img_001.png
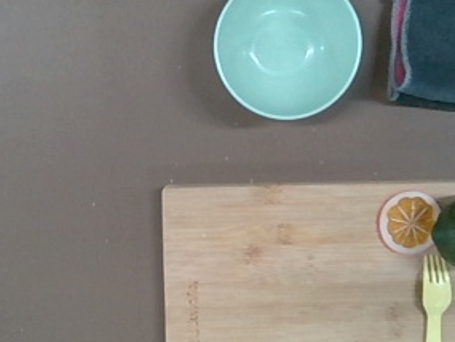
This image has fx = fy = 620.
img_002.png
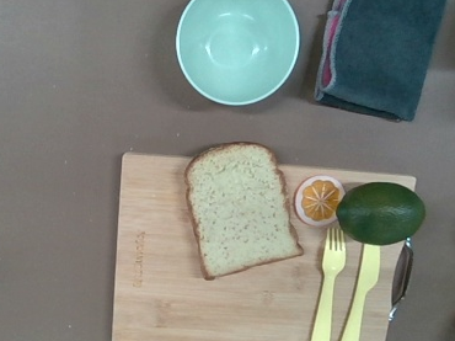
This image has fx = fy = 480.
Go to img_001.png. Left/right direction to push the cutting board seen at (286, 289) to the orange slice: right.
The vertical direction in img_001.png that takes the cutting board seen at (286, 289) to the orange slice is up.
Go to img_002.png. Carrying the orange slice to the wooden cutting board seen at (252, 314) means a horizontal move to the left in the frame.
